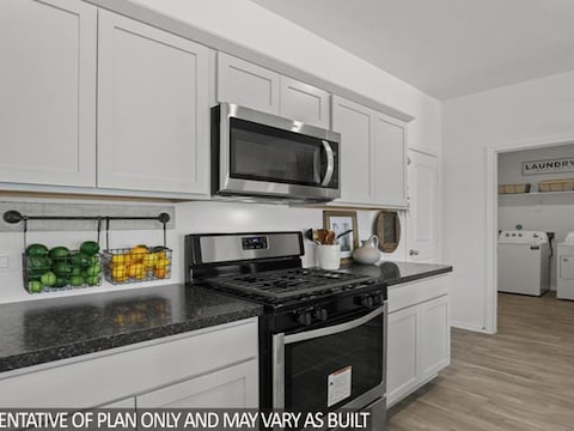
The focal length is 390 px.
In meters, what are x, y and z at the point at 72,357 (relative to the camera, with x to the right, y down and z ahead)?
(-0.59, 0.39, 1.04)

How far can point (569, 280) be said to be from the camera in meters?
5.88

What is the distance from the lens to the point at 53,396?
1013 millimetres

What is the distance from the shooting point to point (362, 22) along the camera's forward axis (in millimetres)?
2769

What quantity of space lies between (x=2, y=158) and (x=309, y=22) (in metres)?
2.22

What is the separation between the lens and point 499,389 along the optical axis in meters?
2.82

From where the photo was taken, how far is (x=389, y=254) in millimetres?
3611

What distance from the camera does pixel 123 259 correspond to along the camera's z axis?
171 cm

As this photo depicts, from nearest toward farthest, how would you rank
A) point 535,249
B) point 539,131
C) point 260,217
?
point 260,217 < point 539,131 < point 535,249

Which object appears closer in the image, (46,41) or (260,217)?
(46,41)

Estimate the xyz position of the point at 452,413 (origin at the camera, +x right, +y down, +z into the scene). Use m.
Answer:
(1.02, 1.23, 2.48)

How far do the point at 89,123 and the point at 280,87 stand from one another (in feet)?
3.44

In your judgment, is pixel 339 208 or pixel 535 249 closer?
pixel 339 208

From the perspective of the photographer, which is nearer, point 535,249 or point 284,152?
point 284,152

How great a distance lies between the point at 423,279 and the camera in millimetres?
2634

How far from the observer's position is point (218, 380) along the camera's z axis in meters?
1.38

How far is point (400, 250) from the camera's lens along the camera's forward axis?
148 inches

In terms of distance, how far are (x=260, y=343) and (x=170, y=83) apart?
1.14m

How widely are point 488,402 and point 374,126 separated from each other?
199 centimetres

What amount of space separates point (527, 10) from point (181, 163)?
8.33 feet

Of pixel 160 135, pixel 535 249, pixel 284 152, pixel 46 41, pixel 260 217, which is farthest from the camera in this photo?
pixel 535 249

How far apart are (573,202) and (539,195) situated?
0.46m

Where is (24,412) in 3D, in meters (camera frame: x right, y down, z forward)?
(-0.67, 0.50, 0.96)
